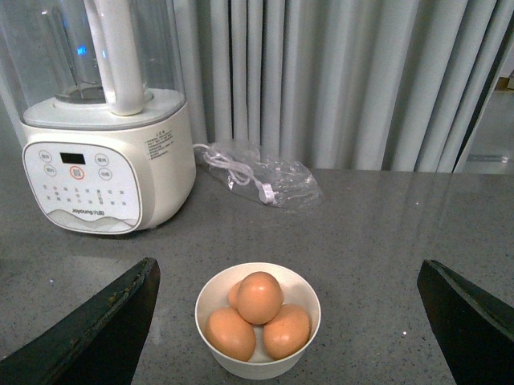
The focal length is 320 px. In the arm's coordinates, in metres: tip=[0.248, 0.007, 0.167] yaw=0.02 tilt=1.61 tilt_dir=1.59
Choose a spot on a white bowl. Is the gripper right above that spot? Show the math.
White bowl: at (261, 366)
Going straight down, the gripper lands: below the picture
Offset right in the picture ≈ -0.008 m
Offset up in the picture ≈ 0.086 m
Picture right, in the arm's axes = (cos(yaw), sin(yaw)) = (cos(0.02), sin(0.02)) = (1.000, 0.020)
Picture up, in the arm's axes = (-sin(yaw), cos(yaw)) = (-0.020, 1.000)
Move = offset right × picture right + offset up × picture up = -0.008 × (1.000, 0.020) + 0.086 × (-0.020, 1.000) = (-0.010, 0.086) m
Target = tip + move = (0.248, 0.007) + (-0.010, 0.086) = (0.238, 0.093) m
Distance to move = √((-0.010)² + 0.086²) = 0.087 m
Lined up (within 0.02 m)? 0.087 ≥ 0.02, so no
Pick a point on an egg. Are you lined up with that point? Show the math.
Egg: at (286, 333)
Going straight down, the gripper lands: below the picture
Offset right in the picture ≈ 0.013 m
Offset up in the picture ≈ 0.115 m
Picture right, in the arm's axes = (cos(yaw), sin(yaw)) = (cos(0.02), sin(0.02)) = (1.000, 0.020)
Picture up, in the arm's axes = (-sin(yaw), cos(yaw)) = (-0.020, 1.000)
Move = offset right × picture right + offset up × picture up = 0.013 × (1.000, 0.020) + 0.115 × (-0.020, 1.000) = (0.011, 0.115) m
Target = tip + move = (0.248, 0.007) + (0.011, 0.115) = (0.259, 0.122) m
Distance to move = √(0.011² + 0.115²) = 0.116 m
Lined up (within 0.02 m)? 0.116 ≥ 0.02, so no
